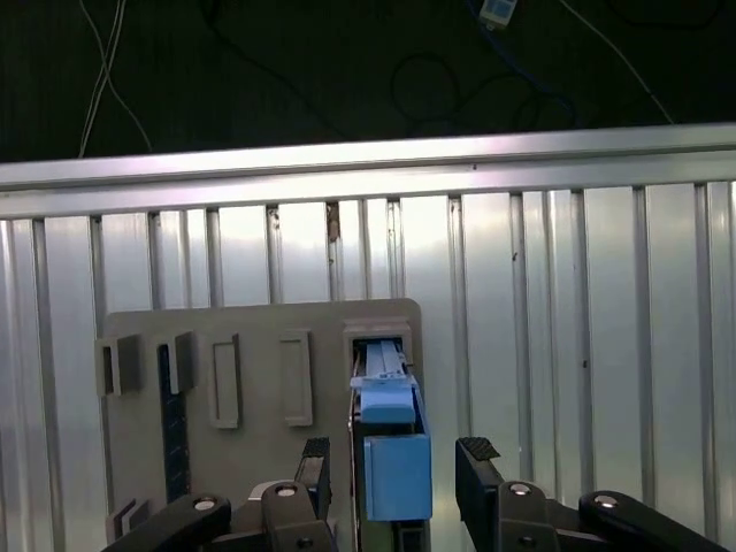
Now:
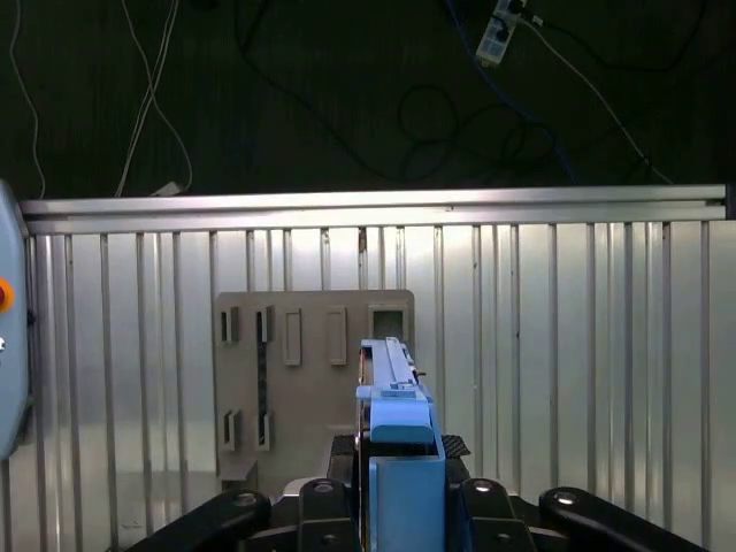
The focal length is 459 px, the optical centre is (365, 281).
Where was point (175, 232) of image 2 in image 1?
[36, 219]
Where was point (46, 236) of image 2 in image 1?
out of view
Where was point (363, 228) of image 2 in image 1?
[335, 202]
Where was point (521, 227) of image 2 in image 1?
[588, 193]
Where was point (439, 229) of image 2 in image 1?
[457, 200]
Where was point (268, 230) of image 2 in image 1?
[182, 210]
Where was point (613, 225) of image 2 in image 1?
[734, 185]
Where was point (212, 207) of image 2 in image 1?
[92, 177]
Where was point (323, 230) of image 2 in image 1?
[271, 208]
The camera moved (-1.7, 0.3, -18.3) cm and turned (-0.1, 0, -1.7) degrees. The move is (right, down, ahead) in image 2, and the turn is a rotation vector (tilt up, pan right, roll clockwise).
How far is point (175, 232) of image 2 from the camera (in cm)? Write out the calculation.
Same point in image 1: (36, 219)
Lens distortion: small
Corrected for the turn = (36, 219) rotated by (0.1, 0, 1.7) degrees = (38, 208)
Shift in x = 38 − 175 = -137 px
Pixels from centre = 38 − 365 = -327 px
Depth = (focal length × move right − pixels from centre × move ahead) ÷ shift = (459 × (-1.7) − (-327) × (-18.3)) ÷ (-137) = (-780.3 − 5984.1) ÷ (-137) = -6764.4 ÷ (-137) = 49.4 cm
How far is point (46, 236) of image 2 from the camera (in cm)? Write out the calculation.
Same point in image 1: out of view, so can't triangulate
Estimated depth ≈ 48.8 cm
